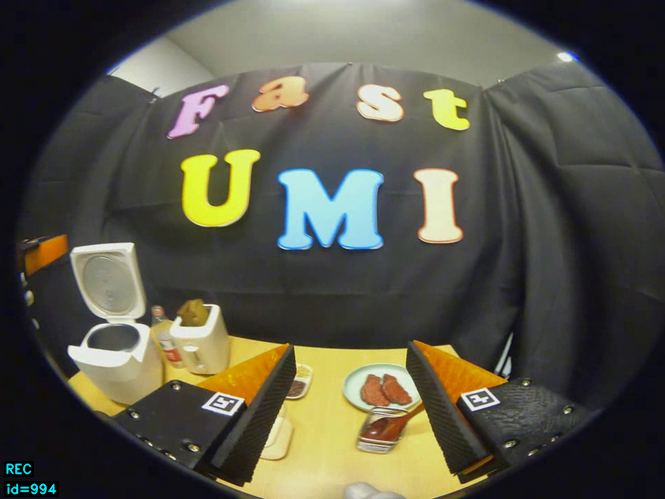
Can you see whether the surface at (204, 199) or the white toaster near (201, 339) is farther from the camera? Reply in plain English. Comparing the surface at (204, 199) with the white toaster near (201, 339), the object at greater depth is the surface at (204, 199).
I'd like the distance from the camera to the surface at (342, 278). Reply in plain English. The camera sees the surface at (342, 278) at a depth of 70.4 centimeters.
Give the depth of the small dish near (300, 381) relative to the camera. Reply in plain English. The small dish near (300, 381) is at a depth of 45.0 centimeters.
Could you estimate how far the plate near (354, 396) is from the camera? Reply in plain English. The estimated depth of the plate near (354, 396) from the camera is 38.9 centimeters.
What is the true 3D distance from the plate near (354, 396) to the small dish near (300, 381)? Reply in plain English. The vector from the plate near (354, 396) to the small dish near (300, 381) has a length of 14.0 centimeters.
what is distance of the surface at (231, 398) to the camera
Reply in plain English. The surface at (231, 398) appears at a camera distance of 6.6 centimeters.
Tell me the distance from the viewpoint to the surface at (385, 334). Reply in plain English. The surface at (385, 334) lies at roughly 70.9 centimeters from the camera.
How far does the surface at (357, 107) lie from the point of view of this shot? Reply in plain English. The estimated depth of the surface at (357, 107) from the camera is 67.0 centimeters.
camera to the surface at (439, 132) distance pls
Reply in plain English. The range from the camera to the surface at (439, 132) is 68.1 centimeters.
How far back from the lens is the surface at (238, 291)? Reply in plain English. Looking through the camera, the surface at (238, 291) is about 71.0 centimeters away.
